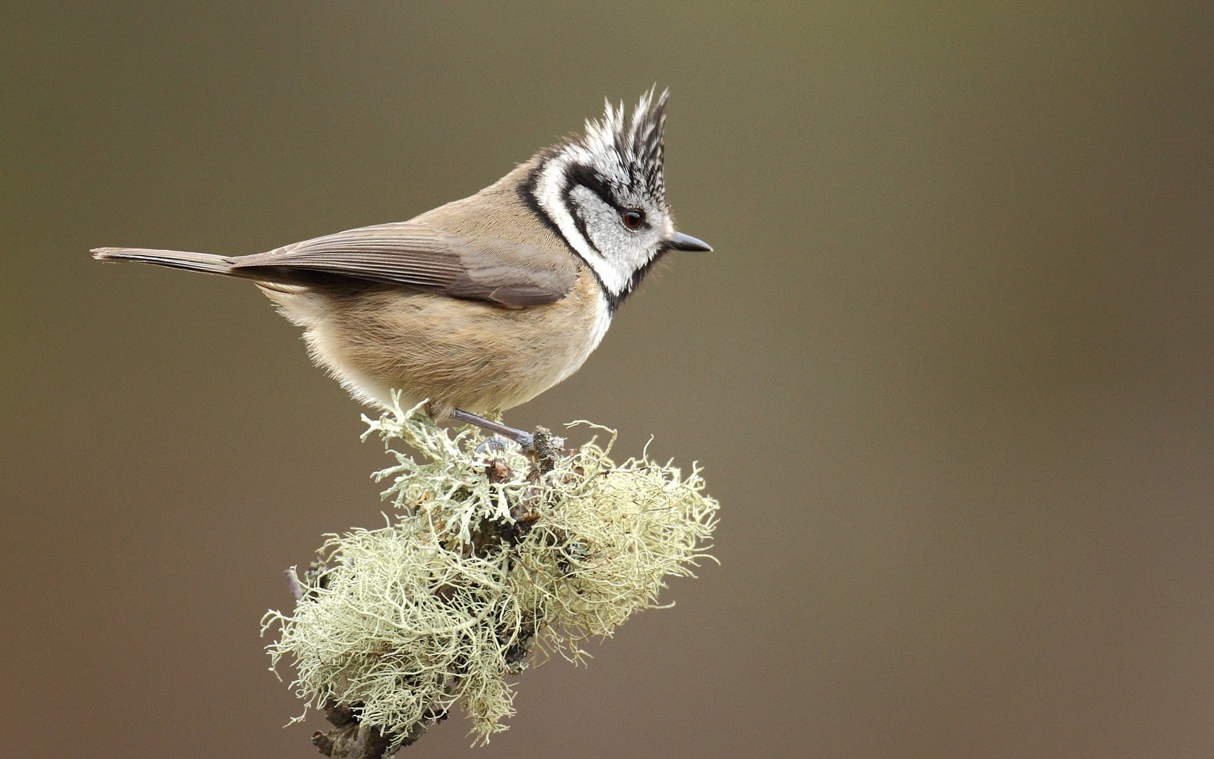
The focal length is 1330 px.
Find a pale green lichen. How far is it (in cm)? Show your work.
Position in the image: (484, 573)
Endpoints: (275, 665), (698, 479)
Span in the image = √((698 − 275)² + (665 − 479)²) = 462 px
Actual span ≈ 7.3 cm
Distance from the camera = focal length × actual span / span in the image = 1330 × 7.3 / 462 = 21.0 cm
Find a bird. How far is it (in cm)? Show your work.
Position in the image: (480, 277)
Endpoints: (96, 258), (669, 214)
Span in the image = √((669 − 96)² + (258 − 214)²) = 575 px
Actual span ≈ 11.0 cm
Distance from the camera = focal length × actual span / span in the image = 1330 × 11.0 / 575 = 25.4 cm
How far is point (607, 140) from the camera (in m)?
0.266
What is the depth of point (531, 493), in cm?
20.9
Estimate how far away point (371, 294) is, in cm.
24.9
